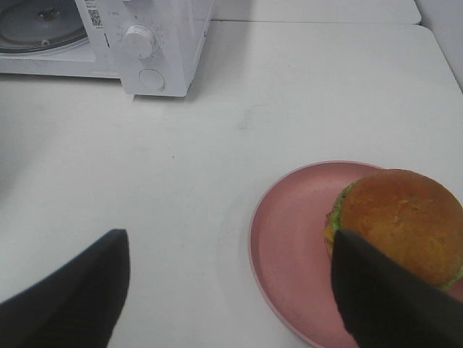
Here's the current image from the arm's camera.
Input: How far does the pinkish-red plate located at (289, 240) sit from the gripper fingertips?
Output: 0.261 m, roughly.
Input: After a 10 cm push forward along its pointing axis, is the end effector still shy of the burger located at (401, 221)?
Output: yep
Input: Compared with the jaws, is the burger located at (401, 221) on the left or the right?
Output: Right!
